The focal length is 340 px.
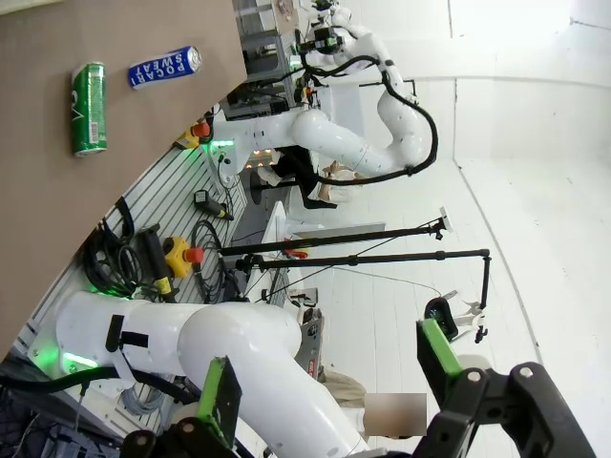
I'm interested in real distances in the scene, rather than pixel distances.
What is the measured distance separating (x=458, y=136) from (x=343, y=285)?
3022mm

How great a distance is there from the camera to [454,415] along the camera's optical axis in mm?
77

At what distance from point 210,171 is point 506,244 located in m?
2.978

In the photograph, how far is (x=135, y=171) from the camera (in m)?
0.551

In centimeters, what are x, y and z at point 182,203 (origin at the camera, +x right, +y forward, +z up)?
(-38.2, 96.5, 12.8)

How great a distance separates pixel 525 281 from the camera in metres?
2.636

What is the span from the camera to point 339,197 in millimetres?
4207

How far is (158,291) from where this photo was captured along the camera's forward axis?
75.8 cm

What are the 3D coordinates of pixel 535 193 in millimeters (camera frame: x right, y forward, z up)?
(2753, 3605, 665)

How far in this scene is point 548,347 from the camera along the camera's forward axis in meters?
2.090

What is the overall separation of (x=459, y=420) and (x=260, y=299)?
4.019 feet

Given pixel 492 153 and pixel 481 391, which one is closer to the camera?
pixel 481 391

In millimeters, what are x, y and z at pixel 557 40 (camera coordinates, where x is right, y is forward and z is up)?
(3321, 3195, 2800)

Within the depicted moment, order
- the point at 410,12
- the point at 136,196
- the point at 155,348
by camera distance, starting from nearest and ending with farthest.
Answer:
the point at 155,348, the point at 136,196, the point at 410,12

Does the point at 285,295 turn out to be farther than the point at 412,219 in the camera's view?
No

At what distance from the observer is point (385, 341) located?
2494 mm

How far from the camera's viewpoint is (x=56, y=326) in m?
0.457

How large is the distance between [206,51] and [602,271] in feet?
11.636

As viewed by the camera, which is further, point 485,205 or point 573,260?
point 485,205

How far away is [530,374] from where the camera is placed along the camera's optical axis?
84 mm

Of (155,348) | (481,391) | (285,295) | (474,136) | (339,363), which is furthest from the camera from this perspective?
(474,136)

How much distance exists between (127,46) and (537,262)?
3.389m

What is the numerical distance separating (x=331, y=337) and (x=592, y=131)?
491.3cm
